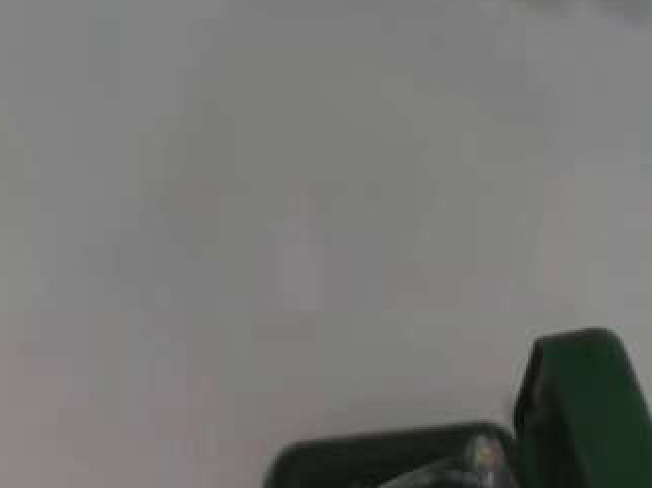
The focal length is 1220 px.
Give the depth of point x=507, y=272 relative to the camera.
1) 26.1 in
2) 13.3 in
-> 2
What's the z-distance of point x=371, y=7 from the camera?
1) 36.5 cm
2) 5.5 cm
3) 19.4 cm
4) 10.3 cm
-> 1
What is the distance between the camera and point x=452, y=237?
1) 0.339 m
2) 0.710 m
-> 1
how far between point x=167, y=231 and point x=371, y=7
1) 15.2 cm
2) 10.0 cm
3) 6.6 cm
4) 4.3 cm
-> 2
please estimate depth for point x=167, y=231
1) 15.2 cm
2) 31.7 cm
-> 2
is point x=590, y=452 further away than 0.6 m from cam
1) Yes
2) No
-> 2
